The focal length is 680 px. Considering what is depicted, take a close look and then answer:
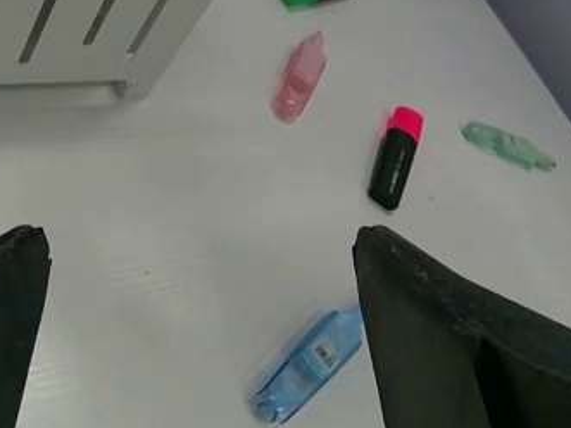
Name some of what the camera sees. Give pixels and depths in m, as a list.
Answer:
- table [100, 194]: 0.360 m

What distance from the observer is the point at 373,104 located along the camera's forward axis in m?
0.560

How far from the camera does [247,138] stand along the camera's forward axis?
0.450m

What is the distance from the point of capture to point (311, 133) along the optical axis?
49.2 centimetres

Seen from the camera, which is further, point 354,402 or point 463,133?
point 463,133

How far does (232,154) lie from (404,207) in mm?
147

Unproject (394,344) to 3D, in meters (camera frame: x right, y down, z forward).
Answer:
(0.019, 0.023, 0.124)

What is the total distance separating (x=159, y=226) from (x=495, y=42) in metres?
0.541

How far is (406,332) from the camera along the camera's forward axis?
0.116 metres

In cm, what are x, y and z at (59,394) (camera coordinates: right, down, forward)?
(-10.0, 7.9, 29.5)

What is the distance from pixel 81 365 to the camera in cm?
30.8

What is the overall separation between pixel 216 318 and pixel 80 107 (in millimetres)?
144

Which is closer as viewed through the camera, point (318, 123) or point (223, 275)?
point (223, 275)

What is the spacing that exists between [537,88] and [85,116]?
0.555 m

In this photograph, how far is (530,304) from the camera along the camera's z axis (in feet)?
1.764

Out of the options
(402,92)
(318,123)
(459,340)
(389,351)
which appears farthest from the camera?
(402,92)

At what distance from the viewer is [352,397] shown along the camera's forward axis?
0.390m

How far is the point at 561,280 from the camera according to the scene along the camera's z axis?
0.582m
